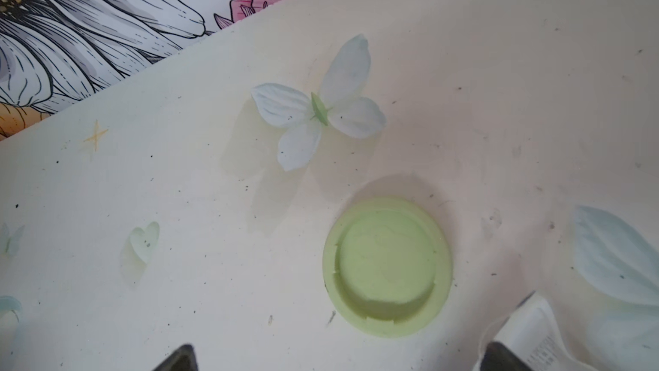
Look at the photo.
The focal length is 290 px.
Assess: does a 10 cm forward motion of the gripper take the fingertips past the light green lid at (387, 266)? Yes or no? Answer: yes
Keeping the light green lid at (387, 266) fixed, does the gripper need to slide rightward to come in line with it? Yes or no? Answer: yes
